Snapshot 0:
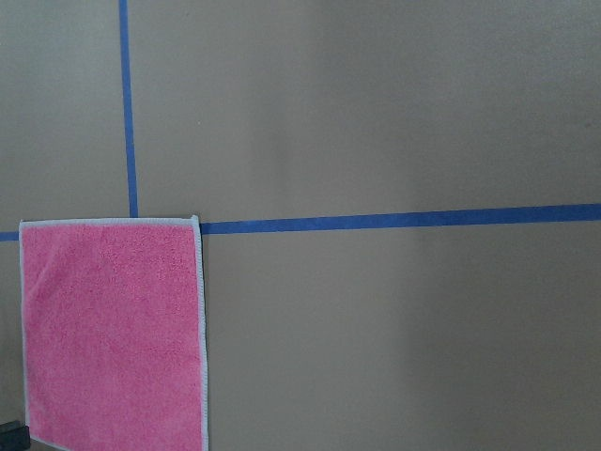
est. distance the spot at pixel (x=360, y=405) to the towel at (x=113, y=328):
24.8 cm
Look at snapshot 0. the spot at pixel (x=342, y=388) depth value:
32.9 cm
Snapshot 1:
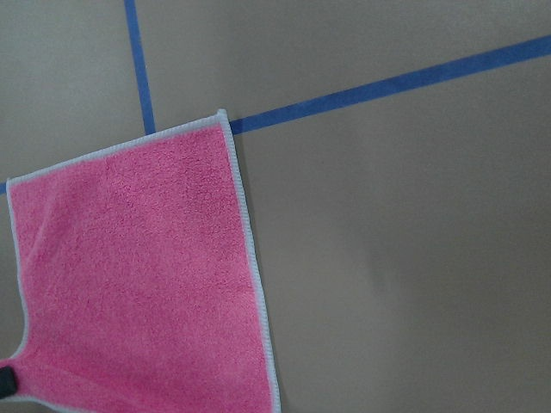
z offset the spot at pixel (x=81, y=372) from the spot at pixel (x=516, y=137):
12.4 cm
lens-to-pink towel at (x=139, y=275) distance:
31.2 cm
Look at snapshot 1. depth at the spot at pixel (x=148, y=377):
31.1 cm
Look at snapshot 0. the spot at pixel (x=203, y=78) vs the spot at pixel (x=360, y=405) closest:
the spot at pixel (x=360, y=405)
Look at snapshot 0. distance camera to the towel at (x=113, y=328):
41.9 cm
